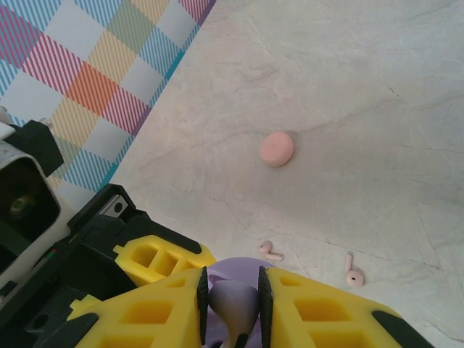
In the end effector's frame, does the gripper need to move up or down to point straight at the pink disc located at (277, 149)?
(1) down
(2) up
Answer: 1
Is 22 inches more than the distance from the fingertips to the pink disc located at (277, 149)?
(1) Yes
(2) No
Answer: 1
